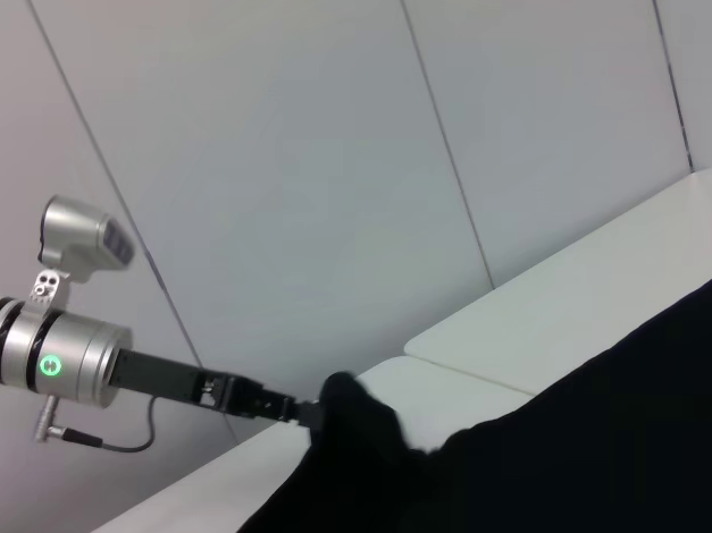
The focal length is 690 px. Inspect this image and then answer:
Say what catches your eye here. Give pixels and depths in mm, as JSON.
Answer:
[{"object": "shirt", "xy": [583, 448], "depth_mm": 508}]

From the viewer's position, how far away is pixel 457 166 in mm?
878

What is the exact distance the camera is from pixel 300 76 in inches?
30.72

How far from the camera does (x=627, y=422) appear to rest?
51.9cm

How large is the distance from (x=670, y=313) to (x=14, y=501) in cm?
68.2

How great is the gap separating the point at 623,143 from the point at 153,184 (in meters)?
0.648

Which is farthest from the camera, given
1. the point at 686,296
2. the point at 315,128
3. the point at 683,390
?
the point at 315,128

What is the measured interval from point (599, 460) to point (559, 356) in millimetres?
180

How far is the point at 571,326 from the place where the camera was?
71.1 centimetres

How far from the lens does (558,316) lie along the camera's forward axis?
0.742 meters

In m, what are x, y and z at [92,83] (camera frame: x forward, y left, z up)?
(0.699, 0.264, 0.184)

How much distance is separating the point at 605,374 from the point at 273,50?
483 mm

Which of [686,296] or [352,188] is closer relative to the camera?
[686,296]

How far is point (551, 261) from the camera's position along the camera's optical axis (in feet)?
2.989

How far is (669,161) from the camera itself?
1.020m

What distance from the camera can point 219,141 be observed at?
75.8 centimetres

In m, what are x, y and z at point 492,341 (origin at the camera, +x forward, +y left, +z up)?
(0.744, -0.148, -0.082)

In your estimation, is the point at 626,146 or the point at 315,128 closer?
the point at 315,128
